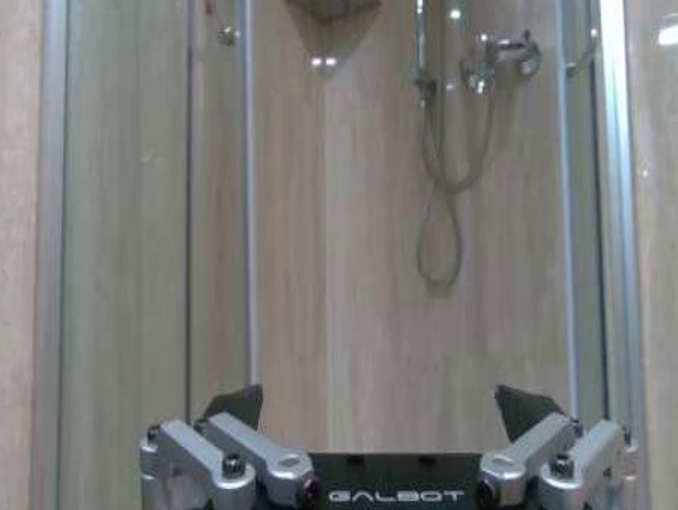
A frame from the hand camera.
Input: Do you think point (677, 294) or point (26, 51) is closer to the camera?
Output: point (26, 51)
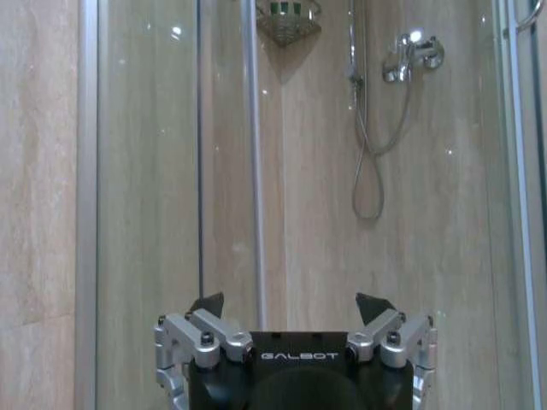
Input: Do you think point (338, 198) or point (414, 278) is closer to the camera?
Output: point (414, 278)
